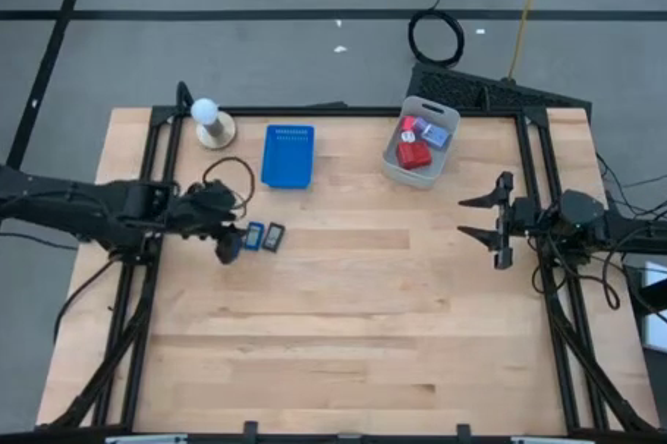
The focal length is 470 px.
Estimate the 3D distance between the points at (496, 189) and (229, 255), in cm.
51.0
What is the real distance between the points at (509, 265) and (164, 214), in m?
0.600
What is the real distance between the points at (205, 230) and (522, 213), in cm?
56.8
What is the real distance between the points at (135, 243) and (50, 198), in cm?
22.5
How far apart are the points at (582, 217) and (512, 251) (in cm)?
13.0
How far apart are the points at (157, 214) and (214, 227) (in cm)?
13.7
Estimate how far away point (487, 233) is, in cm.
86.4
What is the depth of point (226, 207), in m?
0.857
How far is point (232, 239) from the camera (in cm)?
85.0
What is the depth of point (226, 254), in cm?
84.6
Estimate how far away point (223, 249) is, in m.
0.851
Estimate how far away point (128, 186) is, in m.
0.753
